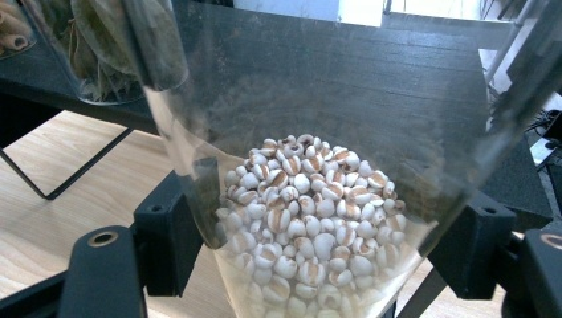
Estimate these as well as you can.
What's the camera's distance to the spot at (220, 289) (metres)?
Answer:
0.315 m
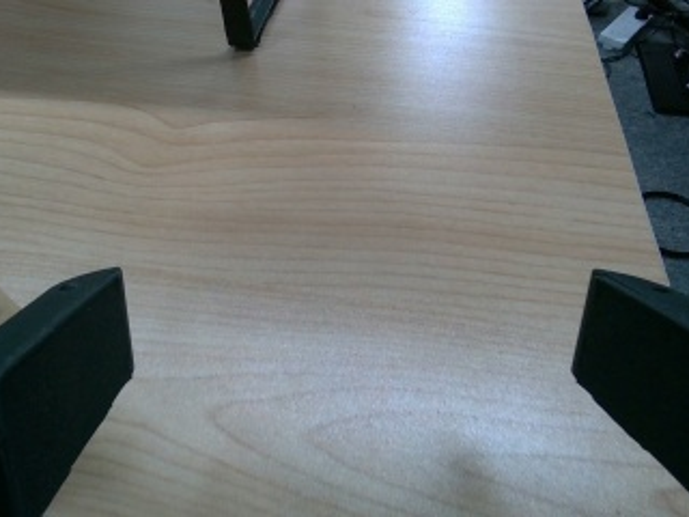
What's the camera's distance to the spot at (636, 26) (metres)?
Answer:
1.366 m
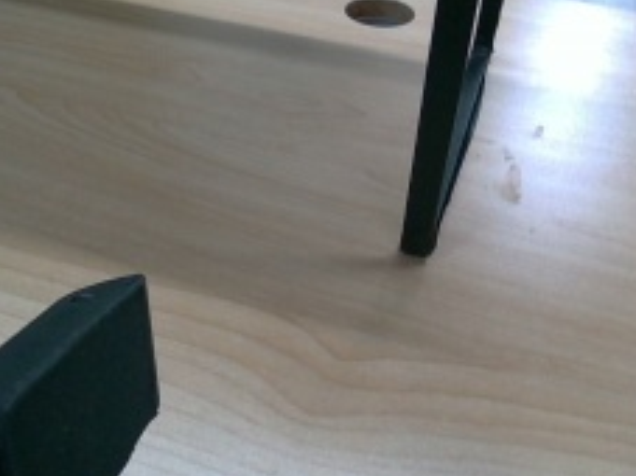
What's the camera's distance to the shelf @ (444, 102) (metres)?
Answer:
0.209 m
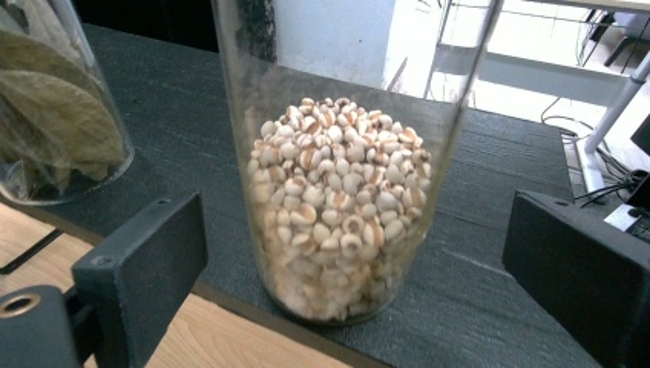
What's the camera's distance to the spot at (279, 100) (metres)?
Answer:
0.081 m
